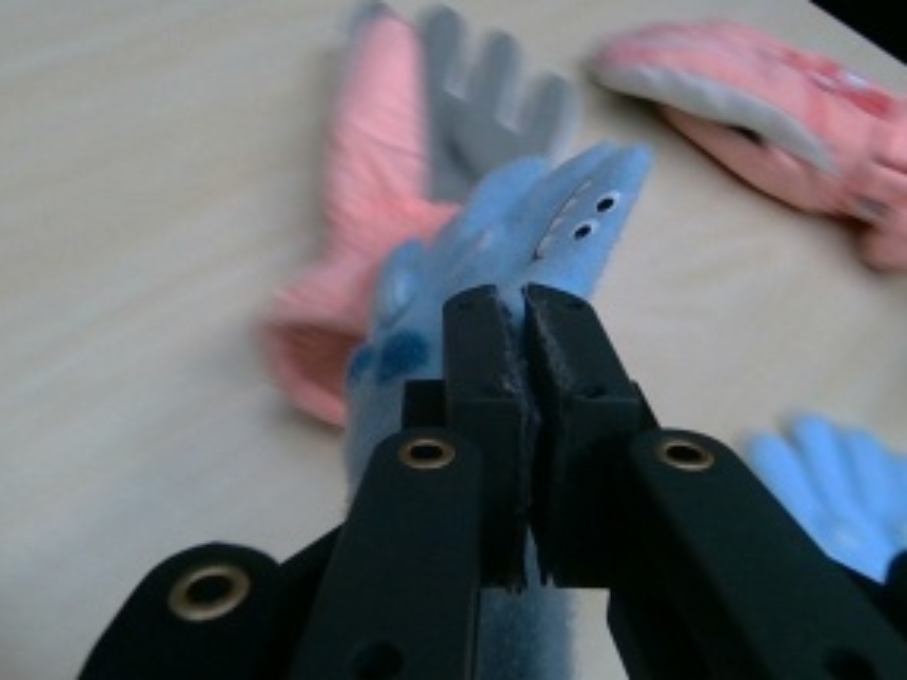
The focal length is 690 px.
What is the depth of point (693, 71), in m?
0.316
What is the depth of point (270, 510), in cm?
22.0
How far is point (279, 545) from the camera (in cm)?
21.5
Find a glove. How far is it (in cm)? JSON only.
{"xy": [854, 150], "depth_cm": 31.0}
